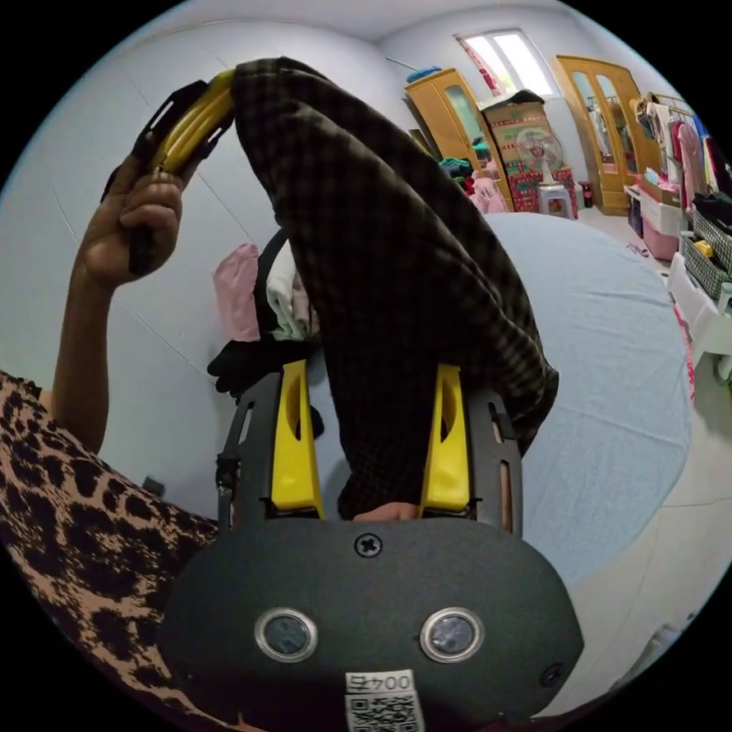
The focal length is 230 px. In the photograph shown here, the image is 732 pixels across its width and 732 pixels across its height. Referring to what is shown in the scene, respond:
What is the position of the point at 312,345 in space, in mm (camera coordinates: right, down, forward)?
(-191, -73, 801)

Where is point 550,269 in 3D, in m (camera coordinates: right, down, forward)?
(0.518, -0.276, 0.483)

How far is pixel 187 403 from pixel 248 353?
424mm

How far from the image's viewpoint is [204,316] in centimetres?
81.3

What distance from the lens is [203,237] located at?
2.415 feet

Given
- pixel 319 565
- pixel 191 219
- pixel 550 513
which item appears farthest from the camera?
pixel 191 219

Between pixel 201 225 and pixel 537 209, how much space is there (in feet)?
9.65

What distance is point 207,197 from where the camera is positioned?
2.264 feet

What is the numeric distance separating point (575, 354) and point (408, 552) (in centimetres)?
50.0

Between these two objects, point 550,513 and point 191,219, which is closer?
point 550,513

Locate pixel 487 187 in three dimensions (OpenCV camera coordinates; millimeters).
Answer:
(1039, -1550, 1453)

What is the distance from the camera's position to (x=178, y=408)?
771mm

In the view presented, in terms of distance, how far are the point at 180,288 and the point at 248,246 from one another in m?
0.41

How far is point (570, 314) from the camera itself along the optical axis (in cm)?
38.1

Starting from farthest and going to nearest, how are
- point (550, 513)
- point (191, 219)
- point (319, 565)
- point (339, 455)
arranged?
1. point (191, 219)
2. point (339, 455)
3. point (550, 513)
4. point (319, 565)

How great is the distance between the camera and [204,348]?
834mm

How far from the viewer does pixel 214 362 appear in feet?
2.48

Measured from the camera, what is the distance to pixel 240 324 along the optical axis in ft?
2.11

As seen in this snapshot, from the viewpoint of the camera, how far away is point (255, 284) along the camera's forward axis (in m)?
0.63

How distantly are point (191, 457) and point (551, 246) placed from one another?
1.64 meters

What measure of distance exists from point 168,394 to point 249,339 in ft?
1.65

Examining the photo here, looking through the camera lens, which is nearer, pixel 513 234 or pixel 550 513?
pixel 550 513

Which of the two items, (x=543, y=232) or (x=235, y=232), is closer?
(x=543, y=232)
